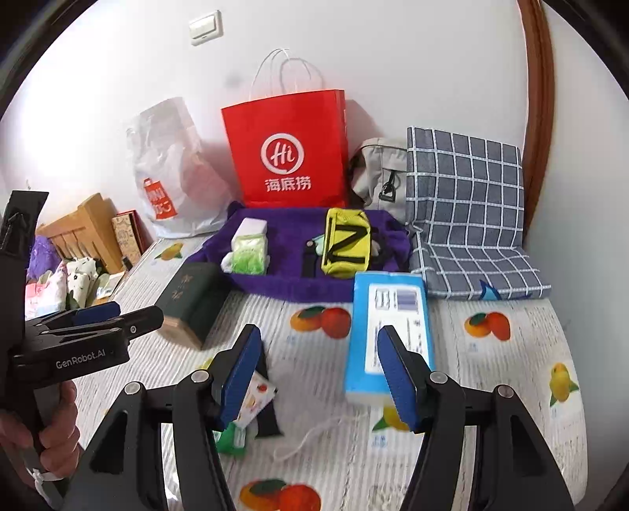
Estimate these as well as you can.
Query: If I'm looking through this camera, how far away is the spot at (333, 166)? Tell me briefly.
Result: Maybe 0.427 m.
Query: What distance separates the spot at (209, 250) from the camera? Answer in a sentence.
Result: It's about 0.408 m away.
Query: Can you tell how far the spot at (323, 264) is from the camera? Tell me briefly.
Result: Around 0.370 m.
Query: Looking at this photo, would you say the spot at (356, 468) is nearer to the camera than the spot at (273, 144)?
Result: yes
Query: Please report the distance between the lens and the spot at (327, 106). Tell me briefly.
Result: 0.355 m from the camera.
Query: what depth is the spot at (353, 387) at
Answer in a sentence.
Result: I'd estimate 0.199 m.
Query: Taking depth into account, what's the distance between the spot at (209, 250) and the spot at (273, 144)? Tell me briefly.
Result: ~0.232 m
